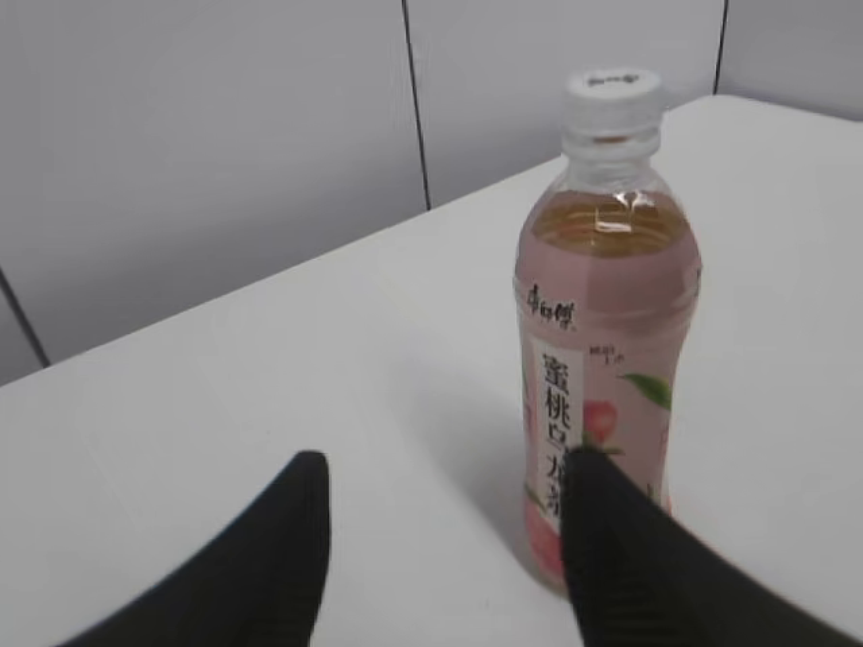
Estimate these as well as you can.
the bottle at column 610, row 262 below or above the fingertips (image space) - Above.
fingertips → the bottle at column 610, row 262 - 11.1cm.
